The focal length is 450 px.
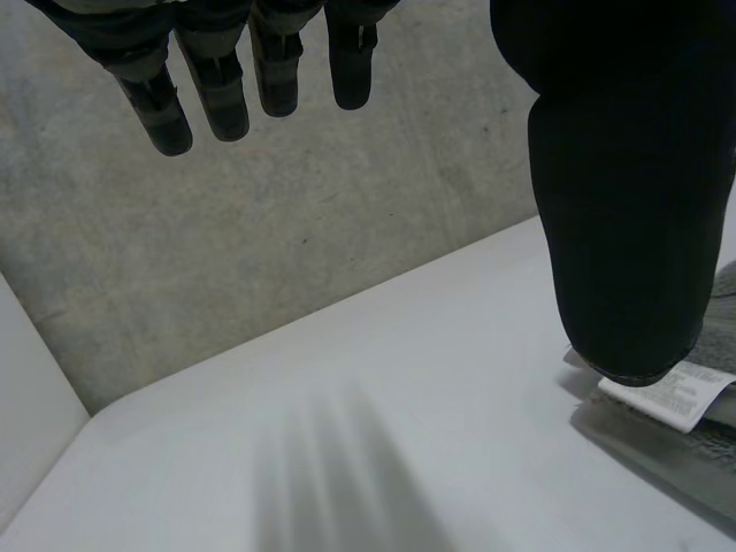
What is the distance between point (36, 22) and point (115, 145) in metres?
0.152

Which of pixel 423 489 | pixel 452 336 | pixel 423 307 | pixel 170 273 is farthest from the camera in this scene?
pixel 170 273

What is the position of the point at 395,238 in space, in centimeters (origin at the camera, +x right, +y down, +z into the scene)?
(3.8, -6.1, 66.4)

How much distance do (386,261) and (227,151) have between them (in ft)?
0.876

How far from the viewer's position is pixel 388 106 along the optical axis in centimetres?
62.8

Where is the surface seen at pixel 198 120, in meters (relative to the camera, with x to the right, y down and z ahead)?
(-0.218, -0.205, 0.575)

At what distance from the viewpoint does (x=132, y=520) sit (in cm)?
32.5

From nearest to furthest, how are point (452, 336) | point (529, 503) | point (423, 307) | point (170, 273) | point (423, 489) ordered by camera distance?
point (529, 503) < point (423, 489) < point (452, 336) < point (423, 307) < point (170, 273)

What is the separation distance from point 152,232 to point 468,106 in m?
0.473

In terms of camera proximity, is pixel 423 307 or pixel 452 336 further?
pixel 423 307

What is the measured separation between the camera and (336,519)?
0.256 meters

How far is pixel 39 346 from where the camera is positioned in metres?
0.552

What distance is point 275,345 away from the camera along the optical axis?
0.576m

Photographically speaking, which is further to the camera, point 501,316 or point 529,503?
point 501,316

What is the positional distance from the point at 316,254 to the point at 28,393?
37.4 centimetres

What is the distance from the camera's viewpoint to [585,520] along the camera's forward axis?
0.652 ft

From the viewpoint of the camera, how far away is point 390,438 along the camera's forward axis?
31.0cm

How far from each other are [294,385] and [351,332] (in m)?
0.105

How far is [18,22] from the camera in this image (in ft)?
1.686

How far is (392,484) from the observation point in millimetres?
267

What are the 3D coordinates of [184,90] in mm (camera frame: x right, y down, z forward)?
(-232, -239, 565)

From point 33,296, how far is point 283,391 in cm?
37.6

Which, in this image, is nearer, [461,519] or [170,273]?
[461,519]
